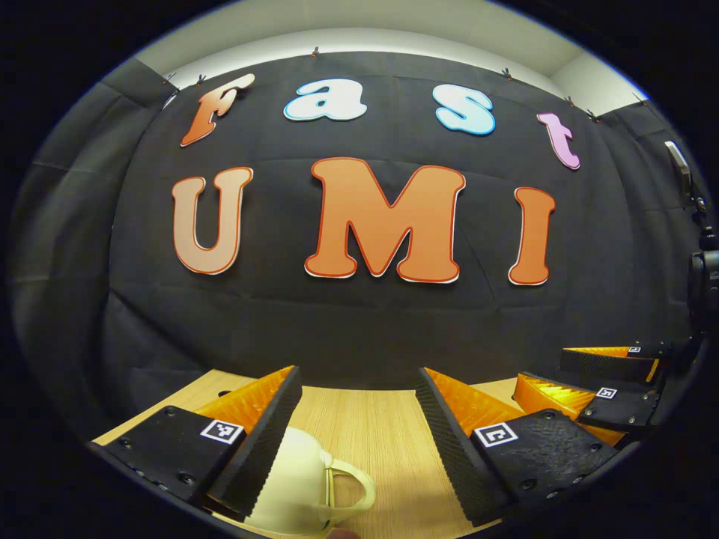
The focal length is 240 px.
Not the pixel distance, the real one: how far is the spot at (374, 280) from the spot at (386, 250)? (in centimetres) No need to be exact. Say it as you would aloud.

Ten centimetres

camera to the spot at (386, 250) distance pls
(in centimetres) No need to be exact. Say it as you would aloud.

Sixty-one centimetres

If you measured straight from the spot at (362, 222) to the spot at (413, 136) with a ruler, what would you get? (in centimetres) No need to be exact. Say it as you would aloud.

Thirty-three centimetres

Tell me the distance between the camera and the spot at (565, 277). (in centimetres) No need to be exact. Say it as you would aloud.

Sixty-one centimetres

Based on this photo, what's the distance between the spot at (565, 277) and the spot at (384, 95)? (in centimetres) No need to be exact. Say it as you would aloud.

Ninety-one centimetres

